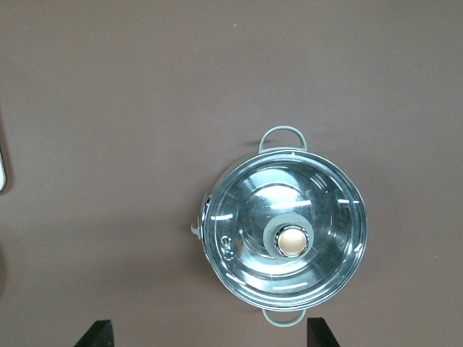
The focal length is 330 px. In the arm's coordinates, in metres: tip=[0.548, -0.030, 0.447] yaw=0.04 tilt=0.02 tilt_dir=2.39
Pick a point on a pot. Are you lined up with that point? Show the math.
Pot: pixel (282, 226)
Spot straight below the gripper: (227, 219)
Gap right in the image ≈ 0.074 m
Gap up in the image ≈ 0.004 m
Image right, in the arm's axes = (cos(yaw), sin(yaw)) = (cos(0.04), sin(0.04)) = (0.999, 0.040)
Image up, in the arm's axes = (-sin(yaw), cos(yaw)) = (-0.040, 0.999)
Move = gap right * image right + gap up * image up = 0.074 * (0.999, 0.040) + 0.004 * (-0.040, 0.999) = (0.074, 0.007) m
Target = tip + move = (0.548, -0.030) + (0.074, 0.007) = (0.622, -0.023) m
Distance to move = sqrt(0.074^2 + 0.007^2) = 0.074 m
Lined up (within 0.02 m)? 0.074 >= 0.02, so no
